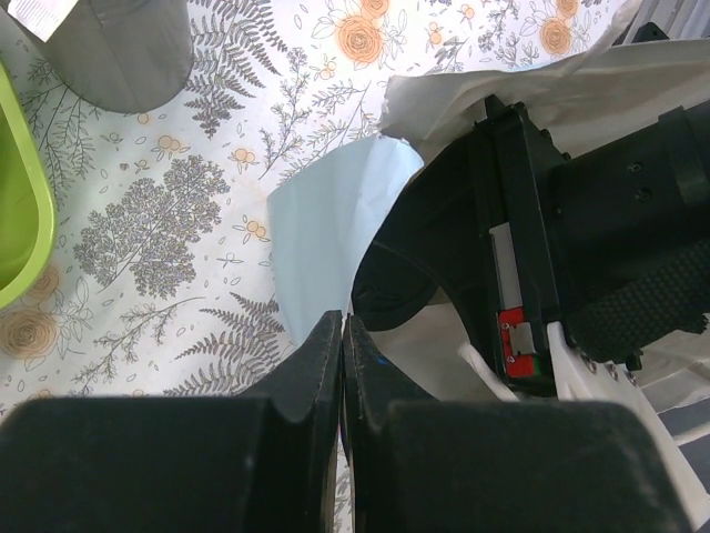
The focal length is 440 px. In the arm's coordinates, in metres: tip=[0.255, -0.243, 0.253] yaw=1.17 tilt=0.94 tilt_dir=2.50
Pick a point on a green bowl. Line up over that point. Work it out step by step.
Green bowl: at (28, 213)
Spot straight below the gripper: (263, 297)
Error right in the image ≈ -0.173 m
Error up in the image ≈ 0.063 m
Image right, in the arm's axes = (cos(yaw), sin(yaw)) = (cos(1.17), sin(1.17)) = (0.390, 0.921)
Image up, in the arm's axes = (-sin(yaw), cos(yaw)) = (-0.921, 0.390)
Move = error right × image right + error up × image up = -0.173 × (0.390, 0.921) + 0.063 × (-0.921, 0.390) = (-0.125, -0.135) m
Goal = tip + move = (0.255, -0.243) + (-0.125, -0.135) = (0.130, -0.378) m
Distance to move = √((-0.125)² + (-0.135)²) = 0.184 m
Lined up already (within 0.02 m)? 0.184 ≥ 0.02, so no
